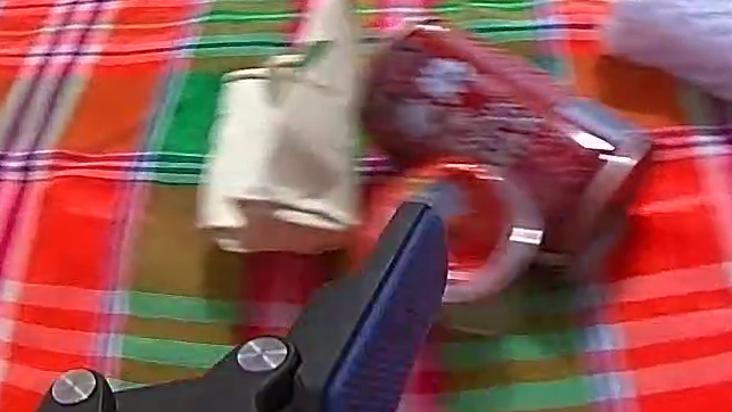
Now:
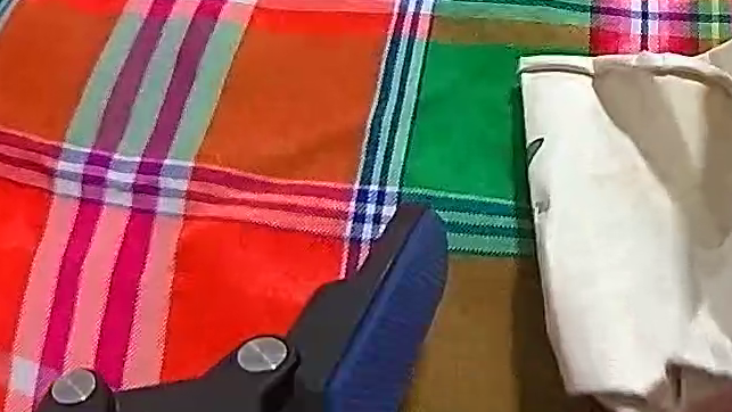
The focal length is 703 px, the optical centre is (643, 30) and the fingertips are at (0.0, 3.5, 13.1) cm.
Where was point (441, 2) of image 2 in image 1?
[198, 50]
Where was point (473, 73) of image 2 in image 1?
[209, 87]
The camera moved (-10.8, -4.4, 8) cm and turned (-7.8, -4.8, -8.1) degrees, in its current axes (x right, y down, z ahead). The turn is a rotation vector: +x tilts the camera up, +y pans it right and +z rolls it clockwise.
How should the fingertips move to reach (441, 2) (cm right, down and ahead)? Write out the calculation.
In image 1: (198, 50)
Lens distortion: too large to triangulate
Depth ≈ 18.1 cm
Right of the camera ≈ -5.4 cm
Down from the camera ≈ -0.7 cm
Offset = (right, down, depth) - fingertips = (-5.4, -0.7, 18.1) - (0.0, 3.5, 13.1) = (-5.4, -4.2, 5.0) cm
Between the fingers? no
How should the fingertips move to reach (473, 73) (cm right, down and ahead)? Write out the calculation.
In image 1: (209, 87)
Lens distortion: too large to triangulate
Depth ≈ 17.0 cm
Right of the camera = (x - centre x) × depth / focal length = (473 - 643) × 17.0 / 703 = -4.1 cm
Down from the camera = (y - centre y) × depth / focal length = (73 - 30) × 17.0 / 703 = 1.0 cm
Offset = (right, down, depth) - fingertips = (-4.1, 1.0, 17.0) - (0.0, 3.5, 13.1) = (-4.1, -2.5, 3.9) cm
Between the fingers? no
